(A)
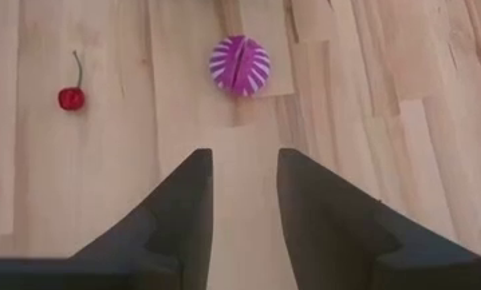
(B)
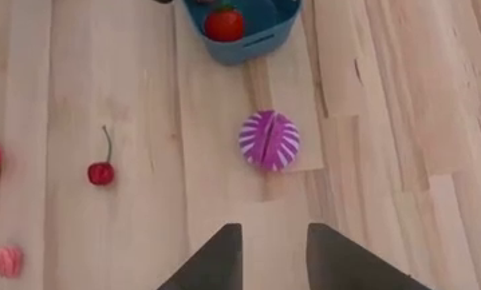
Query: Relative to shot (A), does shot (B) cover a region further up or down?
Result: Up
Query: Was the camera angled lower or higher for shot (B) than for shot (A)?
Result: Higher
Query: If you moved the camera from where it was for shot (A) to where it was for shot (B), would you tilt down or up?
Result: Up
